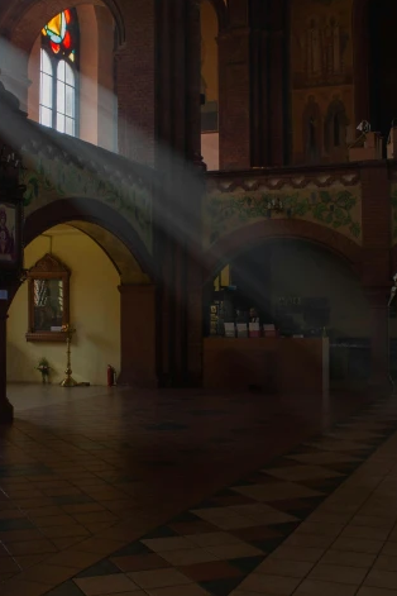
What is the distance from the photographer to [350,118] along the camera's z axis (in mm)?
21496

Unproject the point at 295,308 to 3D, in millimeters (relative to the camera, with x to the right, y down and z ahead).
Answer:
(2227, 230, 20804)

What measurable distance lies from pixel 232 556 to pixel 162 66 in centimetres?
1233

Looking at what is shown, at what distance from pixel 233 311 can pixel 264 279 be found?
3.68 feet

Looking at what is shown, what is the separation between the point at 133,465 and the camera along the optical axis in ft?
26.1

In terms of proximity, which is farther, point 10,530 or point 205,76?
point 205,76

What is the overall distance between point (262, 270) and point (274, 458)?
12344mm

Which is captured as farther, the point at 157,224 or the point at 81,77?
the point at 81,77

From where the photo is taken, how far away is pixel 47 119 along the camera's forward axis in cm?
1952

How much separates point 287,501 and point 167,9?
11.6 meters

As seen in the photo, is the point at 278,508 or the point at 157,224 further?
the point at 157,224

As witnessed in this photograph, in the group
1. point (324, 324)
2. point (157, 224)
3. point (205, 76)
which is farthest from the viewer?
point (205, 76)

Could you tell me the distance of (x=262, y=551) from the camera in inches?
203

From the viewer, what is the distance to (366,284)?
16.2 meters

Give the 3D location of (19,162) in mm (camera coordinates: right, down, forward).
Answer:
(-2387, -1806, 11790)

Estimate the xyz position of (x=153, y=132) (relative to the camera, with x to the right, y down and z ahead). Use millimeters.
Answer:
(-799, -2951, 15846)

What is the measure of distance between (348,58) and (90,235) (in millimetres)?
9598

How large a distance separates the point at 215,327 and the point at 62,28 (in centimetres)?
777

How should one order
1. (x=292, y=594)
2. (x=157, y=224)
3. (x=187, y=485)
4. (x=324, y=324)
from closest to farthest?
(x=292, y=594) < (x=187, y=485) < (x=157, y=224) < (x=324, y=324)

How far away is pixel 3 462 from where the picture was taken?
811 cm

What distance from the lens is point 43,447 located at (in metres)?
9.03

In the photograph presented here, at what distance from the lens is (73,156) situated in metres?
13.4

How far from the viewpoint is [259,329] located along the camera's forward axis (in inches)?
635
